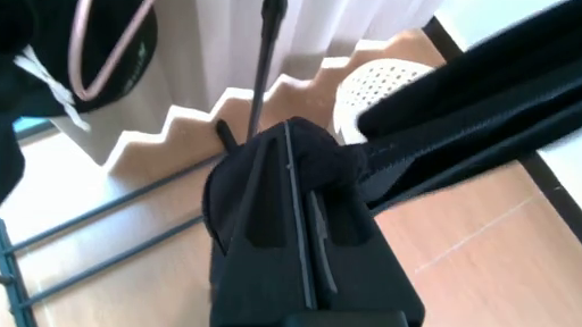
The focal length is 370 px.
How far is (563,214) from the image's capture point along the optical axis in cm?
143.6

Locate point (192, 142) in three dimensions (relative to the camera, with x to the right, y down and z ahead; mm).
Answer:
(-350, -77, 1316)

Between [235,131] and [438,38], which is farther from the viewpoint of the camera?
[438,38]

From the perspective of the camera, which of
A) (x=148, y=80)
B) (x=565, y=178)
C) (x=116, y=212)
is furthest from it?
(x=565, y=178)

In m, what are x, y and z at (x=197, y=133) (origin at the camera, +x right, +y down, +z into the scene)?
(-0.338, -0.111, 1.333)

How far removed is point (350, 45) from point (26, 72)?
4.123 feet

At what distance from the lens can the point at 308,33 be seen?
3.844 ft

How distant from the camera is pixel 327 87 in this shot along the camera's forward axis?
1485mm

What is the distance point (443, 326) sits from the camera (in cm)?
122.8

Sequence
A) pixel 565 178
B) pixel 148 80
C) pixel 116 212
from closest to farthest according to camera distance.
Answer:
pixel 148 80
pixel 116 212
pixel 565 178

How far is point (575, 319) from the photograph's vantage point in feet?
4.280

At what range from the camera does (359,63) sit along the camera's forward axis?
1.539 metres

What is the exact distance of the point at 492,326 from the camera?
4.109ft

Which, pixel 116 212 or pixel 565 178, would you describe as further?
pixel 565 178

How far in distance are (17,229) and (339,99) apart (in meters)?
1.069

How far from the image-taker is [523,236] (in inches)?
54.78

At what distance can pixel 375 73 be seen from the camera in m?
1.205

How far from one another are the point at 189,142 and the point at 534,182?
131.6 centimetres

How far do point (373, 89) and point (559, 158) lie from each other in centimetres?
71.9

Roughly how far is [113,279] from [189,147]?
1.616 ft

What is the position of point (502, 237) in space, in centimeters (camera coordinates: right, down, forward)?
(75.1, 26.3, 137.7)

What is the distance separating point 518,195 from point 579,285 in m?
0.341
